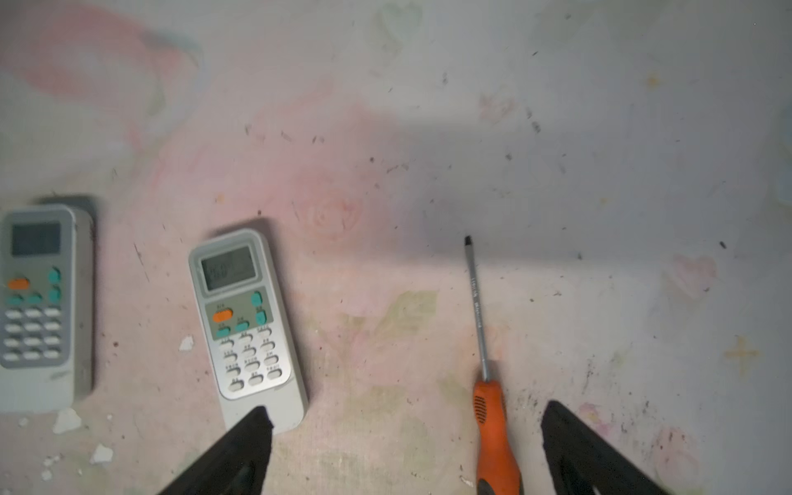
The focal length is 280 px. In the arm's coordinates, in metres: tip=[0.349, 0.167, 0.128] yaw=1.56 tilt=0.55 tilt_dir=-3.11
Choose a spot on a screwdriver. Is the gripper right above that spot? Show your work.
Screwdriver: pixel (499, 478)
Where the gripper would land: (403, 345)
Gap right in the picture ≈ 0.062 m
Gap up in the picture ≈ -0.075 m
Picture right, in the arm's axes = (cos(yaw), sin(yaw)) = (cos(1.56), sin(1.56)) = (0.011, 1.000)
Picture up, in the arm's axes = (-sin(yaw), cos(yaw)) = (-1.000, 0.011)
Move = gap right × picture right + gap up × picture up = 0.062 × (0.011, 1.000) + (-0.075) × (-1.000, 0.011) = (0.076, 0.061) m
Goal = tip + move = (0.349, 0.167) + (0.076, 0.061) = (0.425, 0.228) m
Length of the move = √(0.076² + 0.061²) = 0.097 m
Lined up (within 0.02 m)? 0.097 ≥ 0.02, so no
